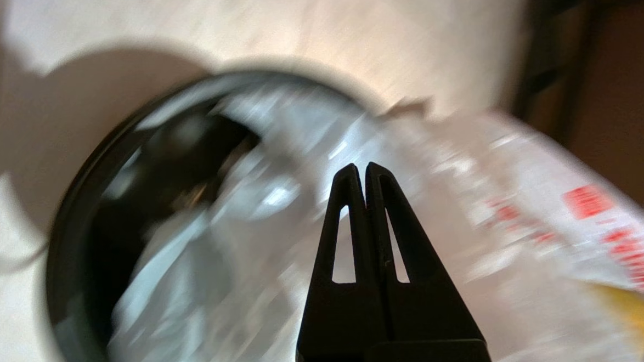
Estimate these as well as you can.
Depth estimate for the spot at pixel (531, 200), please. 16.6 inches
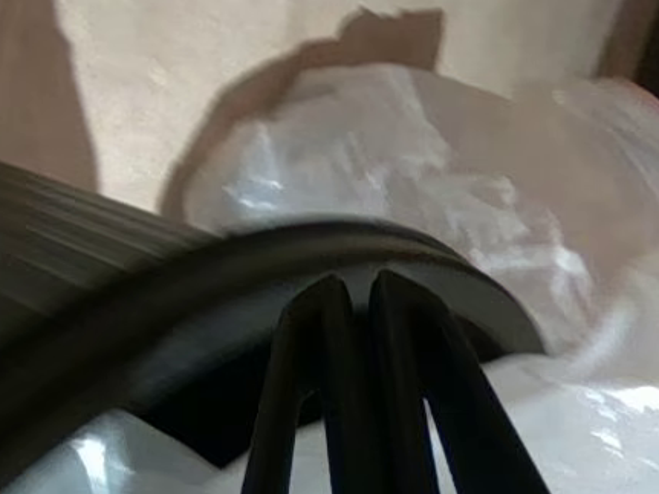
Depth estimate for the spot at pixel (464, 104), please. 19.9 inches
